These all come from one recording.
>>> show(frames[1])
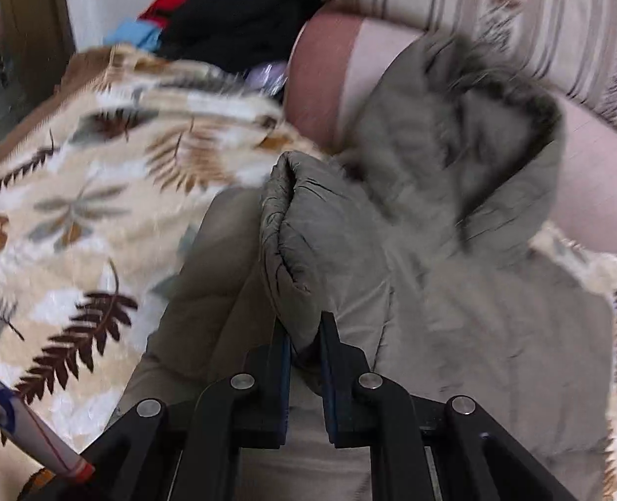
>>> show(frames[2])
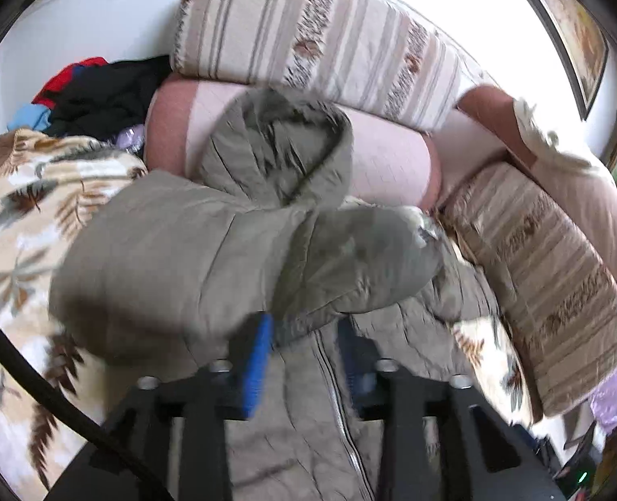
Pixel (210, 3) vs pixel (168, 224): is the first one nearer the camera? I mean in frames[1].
nope
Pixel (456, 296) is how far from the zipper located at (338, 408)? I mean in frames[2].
28.1 centimeters
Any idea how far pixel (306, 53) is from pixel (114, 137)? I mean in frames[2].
44.1 centimeters
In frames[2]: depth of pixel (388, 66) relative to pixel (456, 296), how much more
7.1 centimeters
